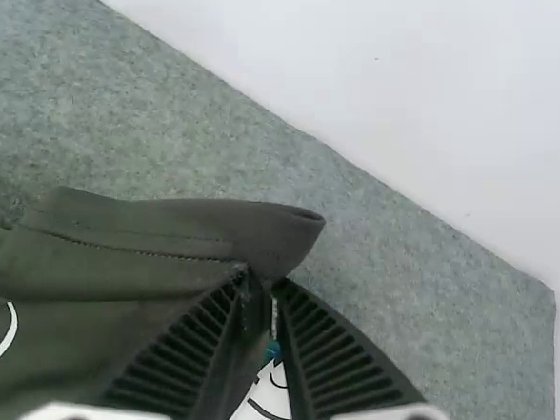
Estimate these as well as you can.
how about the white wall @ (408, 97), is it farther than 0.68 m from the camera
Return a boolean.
False

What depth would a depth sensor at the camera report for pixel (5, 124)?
About 0.374 m.

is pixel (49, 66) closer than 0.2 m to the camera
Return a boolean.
False

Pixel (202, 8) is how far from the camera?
About 0.438 m.

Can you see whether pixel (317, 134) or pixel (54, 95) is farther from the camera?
Pixel (317, 134).

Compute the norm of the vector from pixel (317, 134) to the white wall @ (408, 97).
About 0.121 m.

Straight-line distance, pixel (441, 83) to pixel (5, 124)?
About 0.398 m.

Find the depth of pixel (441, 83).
About 0.417 m.

